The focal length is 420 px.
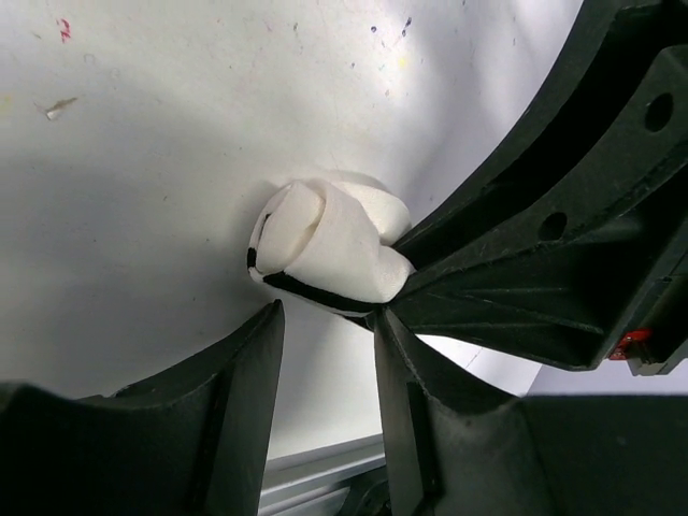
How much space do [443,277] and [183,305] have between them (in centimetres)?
8.0

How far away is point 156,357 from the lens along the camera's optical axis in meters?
0.125

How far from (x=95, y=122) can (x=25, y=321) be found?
0.049 meters

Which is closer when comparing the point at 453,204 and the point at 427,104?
the point at 453,204

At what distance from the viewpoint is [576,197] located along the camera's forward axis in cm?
10.1

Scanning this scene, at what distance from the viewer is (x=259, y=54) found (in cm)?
11.1

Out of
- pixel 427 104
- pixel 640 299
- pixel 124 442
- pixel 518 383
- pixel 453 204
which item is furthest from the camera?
pixel 518 383

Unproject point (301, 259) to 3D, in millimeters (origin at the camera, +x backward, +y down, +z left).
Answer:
(-110, 0, 11)

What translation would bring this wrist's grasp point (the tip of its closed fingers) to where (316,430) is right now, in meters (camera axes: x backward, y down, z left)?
(-0.055, 0.065, 0.007)

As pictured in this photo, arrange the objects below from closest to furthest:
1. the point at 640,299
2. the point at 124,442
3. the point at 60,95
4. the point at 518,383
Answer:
1. the point at 124,442
2. the point at 60,95
3. the point at 640,299
4. the point at 518,383

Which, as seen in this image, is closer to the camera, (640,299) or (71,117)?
(71,117)

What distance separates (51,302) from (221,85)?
6.7cm

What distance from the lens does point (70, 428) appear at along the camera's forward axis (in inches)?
1.61

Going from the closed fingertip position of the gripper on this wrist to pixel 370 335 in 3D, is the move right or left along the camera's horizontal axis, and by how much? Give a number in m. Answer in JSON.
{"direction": "right", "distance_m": 0.019}

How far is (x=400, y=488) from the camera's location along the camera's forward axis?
0.081m

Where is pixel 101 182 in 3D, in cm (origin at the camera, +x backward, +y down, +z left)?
(-9.6, -1.8, 5.6)

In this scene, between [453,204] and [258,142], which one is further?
[453,204]

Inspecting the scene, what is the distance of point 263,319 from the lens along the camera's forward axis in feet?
0.399

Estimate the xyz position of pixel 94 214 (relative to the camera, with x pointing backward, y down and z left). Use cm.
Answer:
(-9.8, -1.1, 5.8)

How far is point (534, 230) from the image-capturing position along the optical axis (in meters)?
0.111

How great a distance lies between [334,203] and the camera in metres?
0.115

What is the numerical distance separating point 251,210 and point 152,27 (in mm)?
53

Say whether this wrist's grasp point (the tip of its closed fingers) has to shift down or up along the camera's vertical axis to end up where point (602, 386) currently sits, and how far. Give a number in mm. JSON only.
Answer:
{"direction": "down", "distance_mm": 136}

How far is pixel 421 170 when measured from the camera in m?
0.180

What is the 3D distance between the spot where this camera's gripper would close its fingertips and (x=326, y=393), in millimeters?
66

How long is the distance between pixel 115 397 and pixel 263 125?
0.264 feet

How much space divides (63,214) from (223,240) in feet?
0.137
